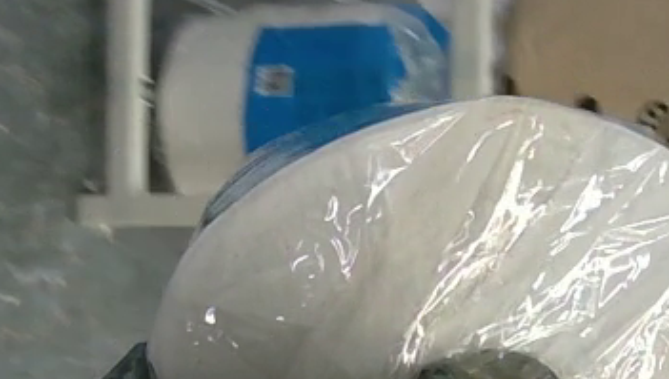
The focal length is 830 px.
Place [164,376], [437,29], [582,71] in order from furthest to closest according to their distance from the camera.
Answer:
[437,29]
[582,71]
[164,376]

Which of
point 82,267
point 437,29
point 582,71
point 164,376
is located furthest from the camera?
point 437,29

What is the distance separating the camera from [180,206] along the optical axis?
373mm

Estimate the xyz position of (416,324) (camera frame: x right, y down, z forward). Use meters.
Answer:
(0.012, 0.021, 0.124)

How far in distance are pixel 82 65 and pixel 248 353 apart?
1.023ft

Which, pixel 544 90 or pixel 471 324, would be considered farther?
pixel 544 90

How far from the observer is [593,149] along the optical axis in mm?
130

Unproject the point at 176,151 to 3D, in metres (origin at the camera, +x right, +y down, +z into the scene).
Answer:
(-0.078, -0.018, 0.404)

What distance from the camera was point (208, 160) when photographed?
0.40 m

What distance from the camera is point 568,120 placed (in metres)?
0.13

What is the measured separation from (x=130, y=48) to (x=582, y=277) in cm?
30.1

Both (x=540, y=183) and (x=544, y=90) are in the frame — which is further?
(x=544, y=90)

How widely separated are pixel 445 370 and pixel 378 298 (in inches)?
0.57

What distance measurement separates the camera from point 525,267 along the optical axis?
127 millimetres

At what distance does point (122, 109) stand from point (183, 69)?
3.7cm

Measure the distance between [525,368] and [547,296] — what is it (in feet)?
0.04

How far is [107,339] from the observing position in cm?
41.4

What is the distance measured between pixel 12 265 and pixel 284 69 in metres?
0.15

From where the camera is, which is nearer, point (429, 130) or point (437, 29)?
point (429, 130)

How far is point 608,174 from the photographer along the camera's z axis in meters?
0.13

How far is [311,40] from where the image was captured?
0.39 m

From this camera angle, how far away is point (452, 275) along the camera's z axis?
0.411ft

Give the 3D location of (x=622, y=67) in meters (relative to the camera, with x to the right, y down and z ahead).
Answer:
(0.123, -0.052, 0.366)
